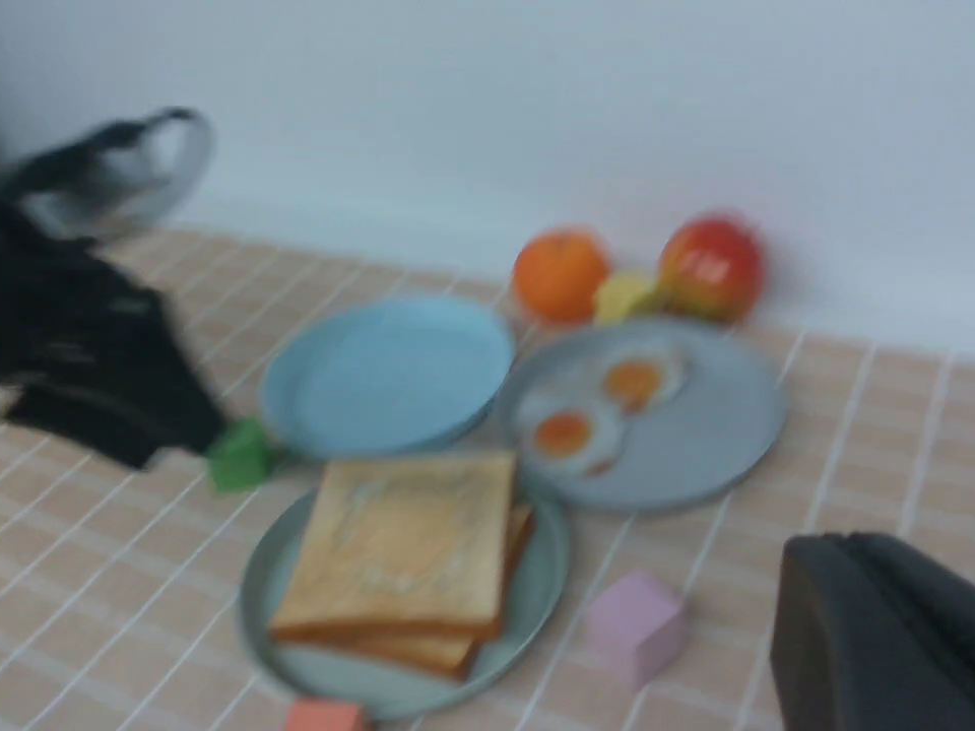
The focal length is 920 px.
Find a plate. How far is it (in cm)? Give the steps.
Position in the image: (382, 384)
Edge pixels: (260, 396), (513, 358)
Apparent span = √((513 - 260)² + (396 - 358)²) = 256 px
Real span ≈ 18.7 cm
Distance from the camera = focal length · real span / apparent span = 920 · 18.7 / 256 = 67.2 cm
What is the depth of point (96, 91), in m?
0.99
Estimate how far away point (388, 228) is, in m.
0.89
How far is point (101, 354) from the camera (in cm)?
36.7
